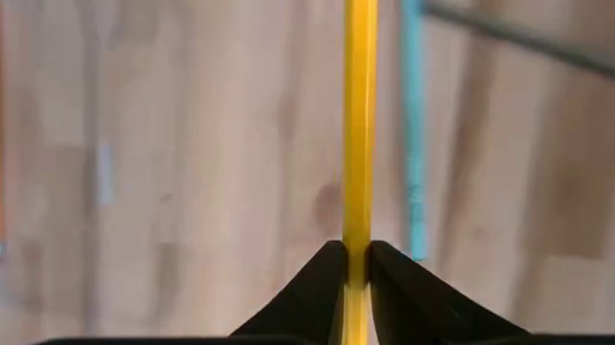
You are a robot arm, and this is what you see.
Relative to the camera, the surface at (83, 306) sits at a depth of 278 millimeters.
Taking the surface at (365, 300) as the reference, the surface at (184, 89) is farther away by 148 millimeters.
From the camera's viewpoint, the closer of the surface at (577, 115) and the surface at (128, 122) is the surface at (577, 115).
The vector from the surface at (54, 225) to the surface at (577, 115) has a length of 337 millimeters.
